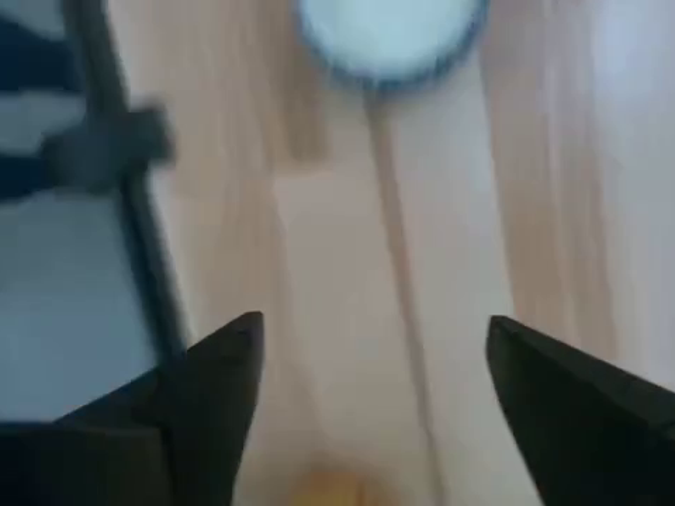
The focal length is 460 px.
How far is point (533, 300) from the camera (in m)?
0.176
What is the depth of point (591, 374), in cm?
7.4
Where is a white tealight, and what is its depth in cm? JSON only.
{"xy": [381, 37], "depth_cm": 13.7}
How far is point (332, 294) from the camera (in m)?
0.189
